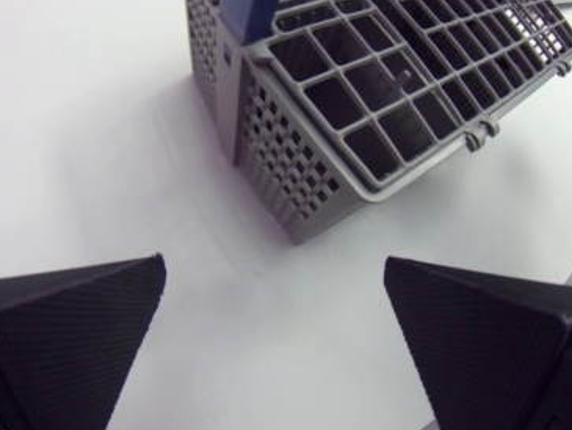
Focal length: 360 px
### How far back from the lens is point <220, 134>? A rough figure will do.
20 cm

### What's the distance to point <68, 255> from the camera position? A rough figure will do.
19 cm

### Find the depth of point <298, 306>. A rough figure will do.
21 cm

